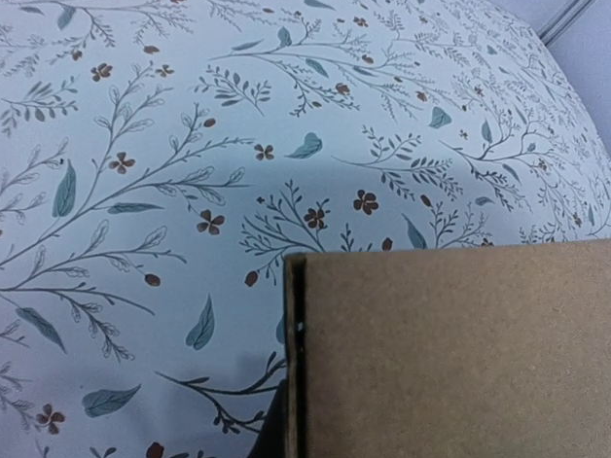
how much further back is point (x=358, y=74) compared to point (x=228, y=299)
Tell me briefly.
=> Point (x=358, y=74) is farther by 8.7 cm.
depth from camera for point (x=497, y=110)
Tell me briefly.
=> It's 29.7 cm away.
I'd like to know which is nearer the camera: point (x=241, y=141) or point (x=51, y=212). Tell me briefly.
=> It's point (x=51, y=212).
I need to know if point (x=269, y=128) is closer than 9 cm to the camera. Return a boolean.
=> false
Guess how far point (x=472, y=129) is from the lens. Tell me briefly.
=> Depth: 26.7 cm.
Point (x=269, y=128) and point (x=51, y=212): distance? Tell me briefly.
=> Just about 13.9 cm.
